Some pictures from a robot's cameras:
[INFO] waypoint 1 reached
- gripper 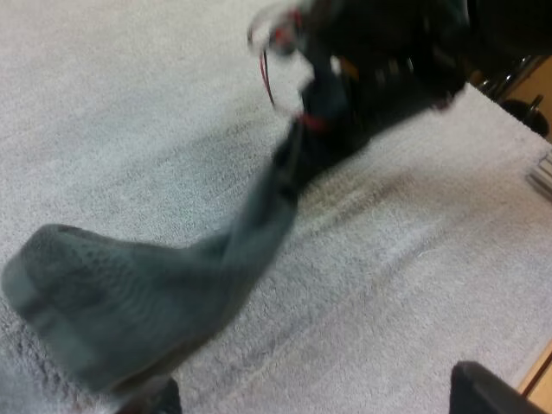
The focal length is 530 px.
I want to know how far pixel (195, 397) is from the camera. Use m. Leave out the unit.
0.356
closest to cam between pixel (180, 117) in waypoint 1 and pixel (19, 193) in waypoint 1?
pixel (19, 193) in waypoint 1
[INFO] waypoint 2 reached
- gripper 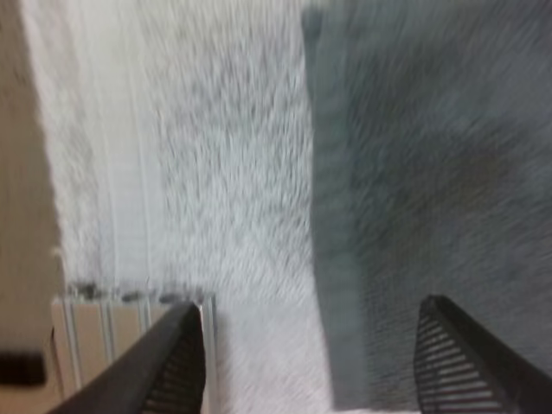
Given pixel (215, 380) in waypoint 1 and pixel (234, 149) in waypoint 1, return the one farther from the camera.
pixel (234, 149) in waypoint 1
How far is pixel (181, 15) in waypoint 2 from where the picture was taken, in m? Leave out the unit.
0.184
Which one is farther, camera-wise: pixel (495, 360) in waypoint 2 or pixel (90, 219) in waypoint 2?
pixel (90, 219) in waypoint 2
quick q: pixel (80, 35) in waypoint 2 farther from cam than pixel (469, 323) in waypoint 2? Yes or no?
yes
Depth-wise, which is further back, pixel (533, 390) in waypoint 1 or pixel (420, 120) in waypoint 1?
pixel (420, 120) in waypoint 1
